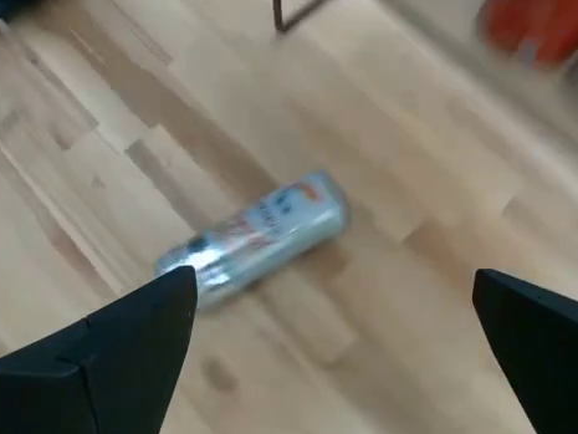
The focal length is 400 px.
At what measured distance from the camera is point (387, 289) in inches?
14.05

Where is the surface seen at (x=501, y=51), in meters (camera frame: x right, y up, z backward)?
(0.135, 0.105, -0.245)

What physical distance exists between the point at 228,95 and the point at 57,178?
0.606 feet

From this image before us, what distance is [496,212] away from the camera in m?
0.371

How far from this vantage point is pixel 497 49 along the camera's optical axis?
9.68 inches

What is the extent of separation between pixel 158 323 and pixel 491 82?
24.8 cm

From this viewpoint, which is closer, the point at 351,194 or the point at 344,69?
the point at 351,194

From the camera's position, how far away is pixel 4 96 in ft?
1.390

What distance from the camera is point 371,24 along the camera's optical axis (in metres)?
0.429

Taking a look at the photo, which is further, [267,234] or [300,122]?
[300,122]

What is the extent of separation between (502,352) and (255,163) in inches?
12.69

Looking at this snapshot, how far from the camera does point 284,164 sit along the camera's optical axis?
1.284 ft

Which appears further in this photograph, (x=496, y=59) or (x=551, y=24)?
(x=496, y=59)

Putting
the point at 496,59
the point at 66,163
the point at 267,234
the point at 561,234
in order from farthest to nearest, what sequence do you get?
1. the point at 66,163
2. the point at 561,234
3. the point at 267,234
4. the point at 496,59

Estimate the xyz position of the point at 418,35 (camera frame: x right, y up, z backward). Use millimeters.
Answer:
(140, 196, -424)

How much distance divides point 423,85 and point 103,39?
34.4 cm

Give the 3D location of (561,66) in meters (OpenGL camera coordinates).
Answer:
(0.170, 0.094, -0.240)

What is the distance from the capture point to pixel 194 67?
42.3cm

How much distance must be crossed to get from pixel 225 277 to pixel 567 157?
1.142 feet

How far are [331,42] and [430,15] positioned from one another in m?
0.183

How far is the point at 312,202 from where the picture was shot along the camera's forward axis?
32.2cm

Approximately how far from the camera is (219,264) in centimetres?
31.7

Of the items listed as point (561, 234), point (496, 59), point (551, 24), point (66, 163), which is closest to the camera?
point (551, 24)
